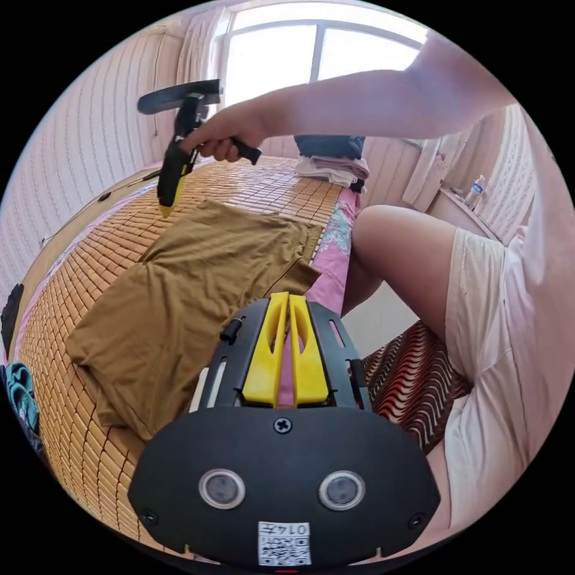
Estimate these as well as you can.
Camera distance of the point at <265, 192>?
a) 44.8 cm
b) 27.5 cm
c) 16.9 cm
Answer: a
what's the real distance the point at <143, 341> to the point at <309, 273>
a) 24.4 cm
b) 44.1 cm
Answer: a
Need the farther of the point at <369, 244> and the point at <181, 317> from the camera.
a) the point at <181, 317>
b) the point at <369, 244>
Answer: b
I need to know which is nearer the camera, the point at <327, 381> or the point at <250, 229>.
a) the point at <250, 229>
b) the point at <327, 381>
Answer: b
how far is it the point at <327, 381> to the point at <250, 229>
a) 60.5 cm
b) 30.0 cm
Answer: b
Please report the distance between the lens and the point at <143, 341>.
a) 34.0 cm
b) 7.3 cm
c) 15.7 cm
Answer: c
